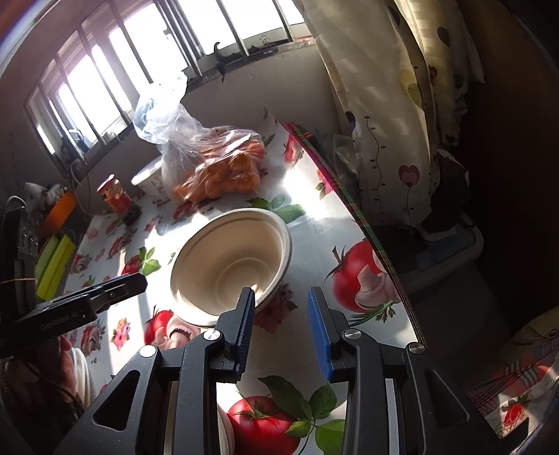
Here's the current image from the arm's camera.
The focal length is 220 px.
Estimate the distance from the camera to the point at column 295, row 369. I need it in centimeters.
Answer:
15.3 centimeters
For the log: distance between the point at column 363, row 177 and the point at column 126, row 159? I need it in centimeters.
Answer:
72.8 centimeters
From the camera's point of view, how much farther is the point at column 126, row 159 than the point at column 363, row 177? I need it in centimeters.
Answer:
17.0 centimeters
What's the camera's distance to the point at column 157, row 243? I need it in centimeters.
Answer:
35.7 centimeters
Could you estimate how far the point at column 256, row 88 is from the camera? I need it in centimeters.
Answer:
49.0 centimeters
